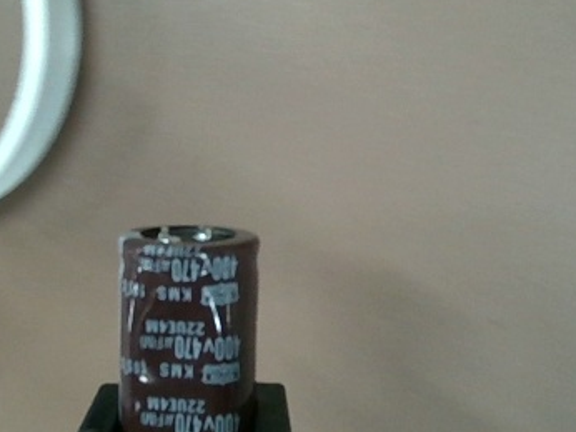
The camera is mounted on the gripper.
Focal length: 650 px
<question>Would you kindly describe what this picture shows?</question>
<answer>A brown cylindrical capacitor with pale printed lettering stands upright between black gripper parts, before a plain beige surface with part of a white curved object at the upper left.</answer>
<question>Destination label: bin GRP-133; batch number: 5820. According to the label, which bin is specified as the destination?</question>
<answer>The specified destination is bin GRP-133.</answer>
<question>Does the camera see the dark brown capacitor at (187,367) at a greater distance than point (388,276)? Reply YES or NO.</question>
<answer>NO.</answer>
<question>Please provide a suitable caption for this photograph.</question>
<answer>Brown capacitor against a beige background</answer>
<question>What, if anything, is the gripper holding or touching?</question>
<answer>A brown cylindrical capacitor</answer>
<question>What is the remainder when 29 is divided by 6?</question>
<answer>The remainder is 5</answer>
